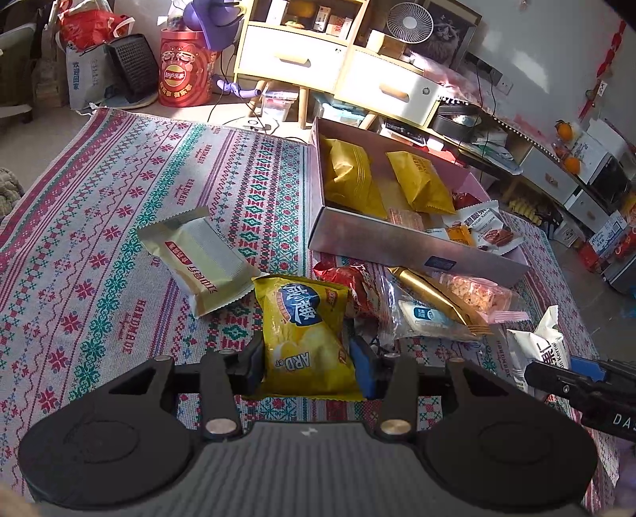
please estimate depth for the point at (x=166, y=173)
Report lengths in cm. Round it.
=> around 26 cm
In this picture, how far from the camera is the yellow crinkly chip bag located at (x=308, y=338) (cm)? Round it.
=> around 13 cm
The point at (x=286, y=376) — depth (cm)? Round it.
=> around 13 cm
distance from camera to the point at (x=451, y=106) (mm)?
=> around 920 mm
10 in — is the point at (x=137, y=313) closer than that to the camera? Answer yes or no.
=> yes
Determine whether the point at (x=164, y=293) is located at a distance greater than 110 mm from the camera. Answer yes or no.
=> yes
